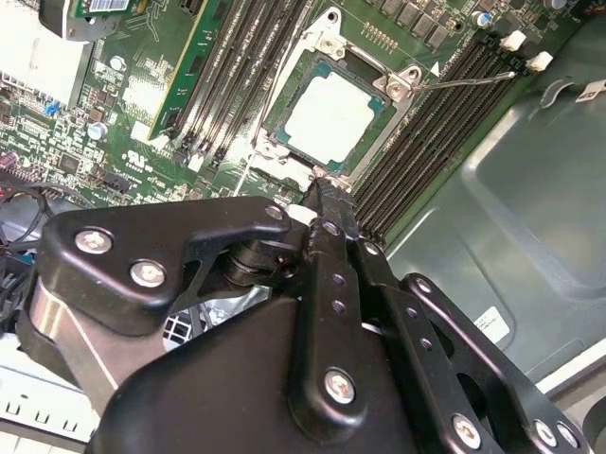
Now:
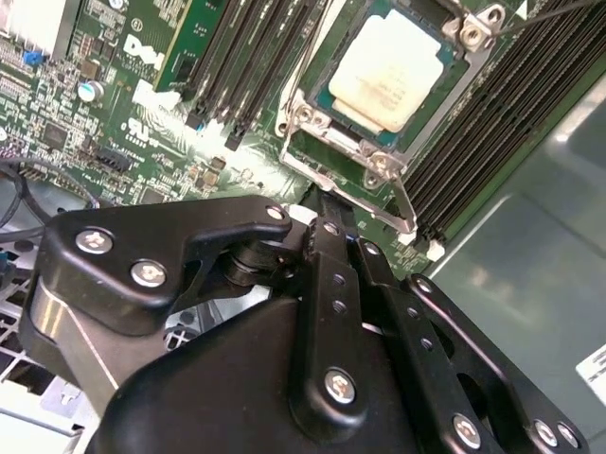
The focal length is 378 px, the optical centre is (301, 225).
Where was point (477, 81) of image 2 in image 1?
[404, 122]
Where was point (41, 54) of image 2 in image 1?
[58, 105]
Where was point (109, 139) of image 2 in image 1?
[112, 166]
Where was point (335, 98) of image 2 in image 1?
[291, 137]
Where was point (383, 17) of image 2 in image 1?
[325, 78]
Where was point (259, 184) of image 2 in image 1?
hidden
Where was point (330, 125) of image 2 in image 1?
[289, 156]
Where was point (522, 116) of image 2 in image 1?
[440, 148]
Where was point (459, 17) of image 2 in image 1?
[385, 75]
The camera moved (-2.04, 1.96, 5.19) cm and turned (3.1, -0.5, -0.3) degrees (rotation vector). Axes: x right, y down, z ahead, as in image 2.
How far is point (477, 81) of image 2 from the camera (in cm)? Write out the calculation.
Match in image 1: (404, 122)
Lens distortion: small
Corrected for the turn = (404, 122) rotated by (-3.1, 0.5, 0.3) degrees = (407, 144)
Parallax in x = 407 − 477 = -70 px
Pixels from centre = 407 − 301 = 106 px
Depth = (focal length × move right − pixels from centre × move ahead) / parallax = (378 × (-2.04) − 106 × 5.19) / (-70) = (-771.12 − 550.14) / (-70) = -1321.26 / (-70) = 18.9 cm
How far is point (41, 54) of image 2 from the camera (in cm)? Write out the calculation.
Match in image 1: (58, 105)
Lens distortion: small
Corrected for the turn = (58, 105) rotated by (-3.1, 0.5, 0.3) degrees = (67, 127)
Parallax in y = 127 − 54 = 73 px
Pixels from centre = 127 − 225 = -98 px
Depth = (focal length × move down − pixels from centre × move ahead) / parallax = (378 × 1.96 − (-98) × 5.19) / 73 = (740.88 − (-508.62)) / 73 = 1249.5 / 73 = 17.1 cm
